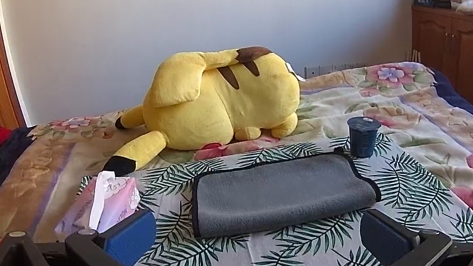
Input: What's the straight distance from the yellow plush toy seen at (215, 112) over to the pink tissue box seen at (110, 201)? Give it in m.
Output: It's about 0.340 m.
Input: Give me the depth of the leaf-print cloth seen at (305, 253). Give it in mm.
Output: That's 408 mm.
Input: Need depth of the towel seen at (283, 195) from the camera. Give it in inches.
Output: 20.2 in, roughly.
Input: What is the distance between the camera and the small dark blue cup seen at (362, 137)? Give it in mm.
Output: Maybe 600 mm.
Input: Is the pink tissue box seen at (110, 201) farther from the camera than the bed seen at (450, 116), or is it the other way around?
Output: I'd go with the bed.
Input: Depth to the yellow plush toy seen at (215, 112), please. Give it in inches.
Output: Maybe 28.4 in.
